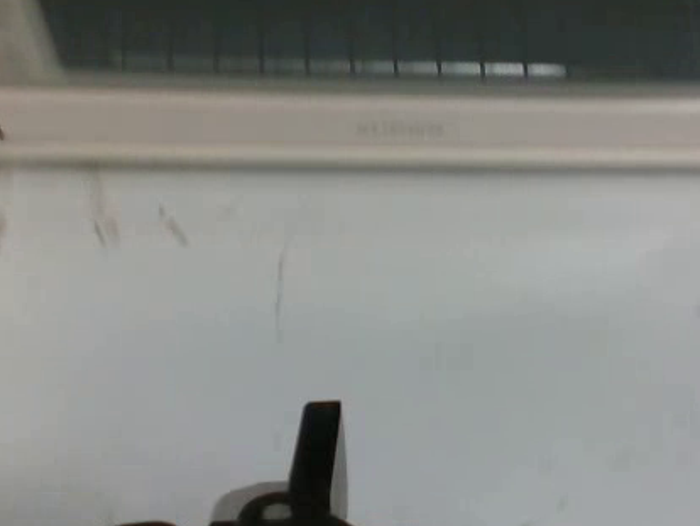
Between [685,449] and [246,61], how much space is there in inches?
12.36

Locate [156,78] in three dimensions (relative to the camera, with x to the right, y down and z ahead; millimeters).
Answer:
(-99, -94, 536)

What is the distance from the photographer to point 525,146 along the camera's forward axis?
56.9 cm

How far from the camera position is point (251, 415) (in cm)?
52.7

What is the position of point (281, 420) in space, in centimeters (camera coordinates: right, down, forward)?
(-3.5, 8.1, 52.6)

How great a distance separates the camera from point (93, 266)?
0.56 meters

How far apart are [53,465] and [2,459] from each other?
25mm

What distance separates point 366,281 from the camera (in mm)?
566

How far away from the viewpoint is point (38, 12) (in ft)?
1.57

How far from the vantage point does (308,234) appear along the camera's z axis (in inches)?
22.77

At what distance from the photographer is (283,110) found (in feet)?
1.78

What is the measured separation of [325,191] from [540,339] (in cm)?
14.9

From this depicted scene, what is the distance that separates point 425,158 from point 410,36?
76mm

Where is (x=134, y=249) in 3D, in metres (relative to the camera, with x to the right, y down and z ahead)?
(-0.118, -0.007, 0.568)

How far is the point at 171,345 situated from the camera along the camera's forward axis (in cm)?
54.2

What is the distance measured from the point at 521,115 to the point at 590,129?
1.62 inches

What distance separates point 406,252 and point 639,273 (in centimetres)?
13.3

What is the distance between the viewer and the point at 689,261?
1.906ft
